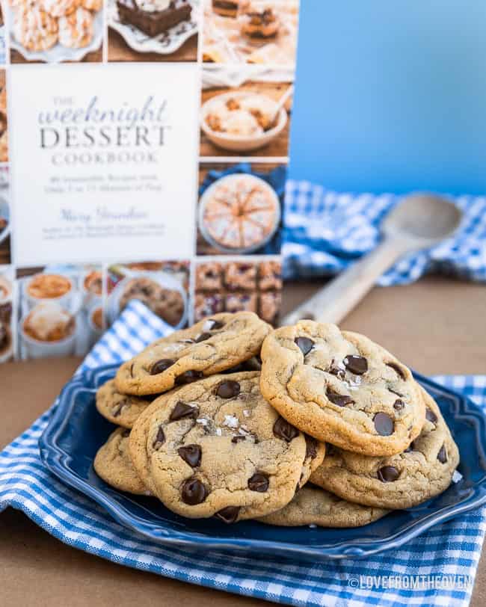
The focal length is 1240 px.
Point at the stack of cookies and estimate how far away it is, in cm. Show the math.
Location: (274, 425)
Endpoints: (97, 407), (456, 446)
Size in the image = √((456 − 97)² + (446 − 407)²) = 361 px
Actual size ≈ 16.7 cm
Distance = focal length × actual size / size in the image = 1240 × 16.7 / 361 = 57.4 cm
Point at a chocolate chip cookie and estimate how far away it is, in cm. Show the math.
Location: (225, 450)
Endpoints: (135, 426), (310, 469)
Size in the image = √((310 − 135)² + (469 − 426)²) = 180 px
Actual size ≈ 8.2 cm
Distance = focal length × actual size / size in the image = 1240 × 8.2 / 180 = 56.5 cm
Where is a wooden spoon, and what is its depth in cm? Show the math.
Location: (395, 244)
Endpoints: (283, 324), (448, 201)
Size in the image = √((448 − 283)² + (324 − 201)²) = 206 px
Actual size ≈ 14.7 cm
Distance = focal length × actual size / size in the image = 1240 × 14.7 / 206 = 88.5 cm
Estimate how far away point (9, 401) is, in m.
0.69
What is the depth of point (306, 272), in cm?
86.5
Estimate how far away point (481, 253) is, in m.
0.91
